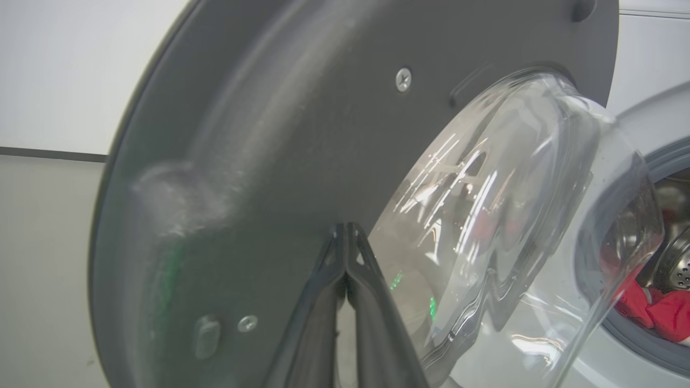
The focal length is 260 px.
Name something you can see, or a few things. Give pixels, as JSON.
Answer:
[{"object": "washing machine door", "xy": [259, 134]}]

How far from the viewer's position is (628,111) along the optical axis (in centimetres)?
31.6
